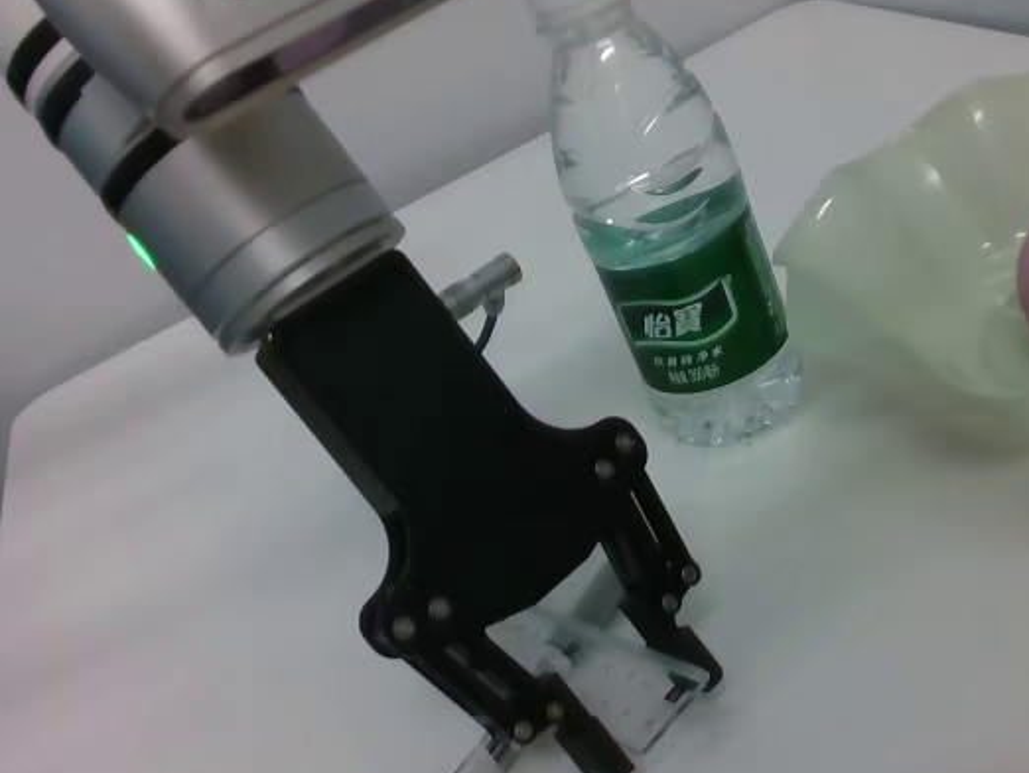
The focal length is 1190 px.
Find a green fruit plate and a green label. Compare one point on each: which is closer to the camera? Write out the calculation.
Green fruit plate: at (899, 255), depth ≈ 45.9 cm
Green label: at (702, 320), depth ≈ 40.8 cm
Compare the depths: 40.8 < 45.9
Closer to the camera: green label
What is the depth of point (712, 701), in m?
0.35
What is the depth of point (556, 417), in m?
0.51
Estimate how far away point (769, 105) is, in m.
0.70
